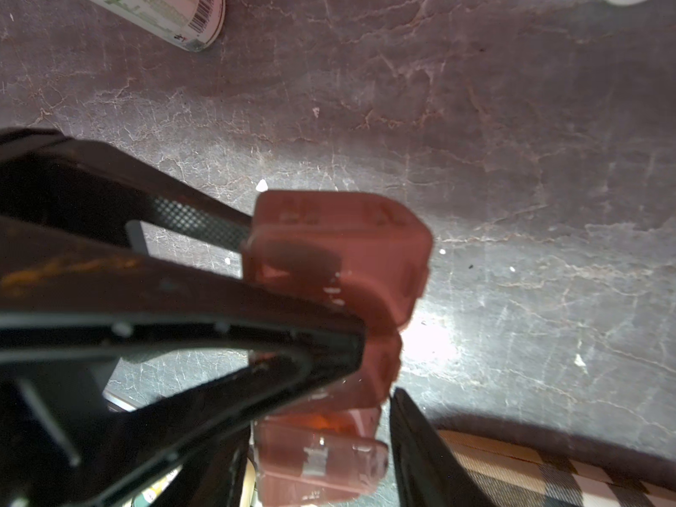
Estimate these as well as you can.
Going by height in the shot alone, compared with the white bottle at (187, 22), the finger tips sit lower.
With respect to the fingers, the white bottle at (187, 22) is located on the left.
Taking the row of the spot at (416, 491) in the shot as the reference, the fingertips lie above it.
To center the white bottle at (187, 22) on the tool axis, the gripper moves 7.2 cm left and 12.2 cm up.
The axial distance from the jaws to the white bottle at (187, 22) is 14.0 cm.
